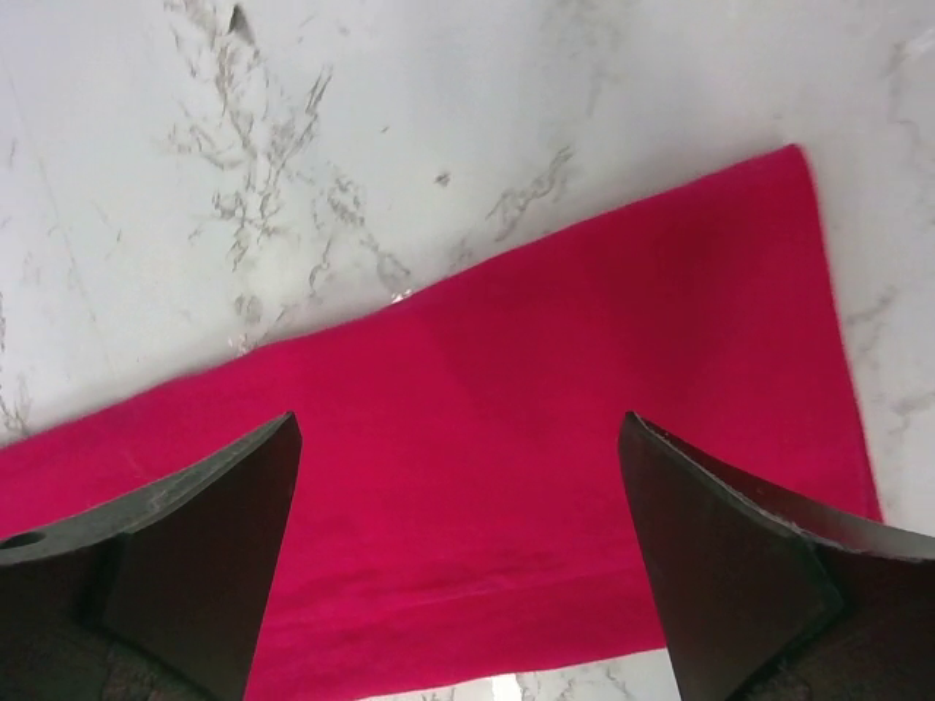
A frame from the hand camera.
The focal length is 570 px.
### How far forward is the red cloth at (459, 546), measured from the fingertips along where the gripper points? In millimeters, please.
8 mm.

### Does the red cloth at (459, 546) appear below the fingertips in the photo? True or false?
True.

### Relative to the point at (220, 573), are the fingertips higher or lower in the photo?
Higher.

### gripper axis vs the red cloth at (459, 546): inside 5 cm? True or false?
False.

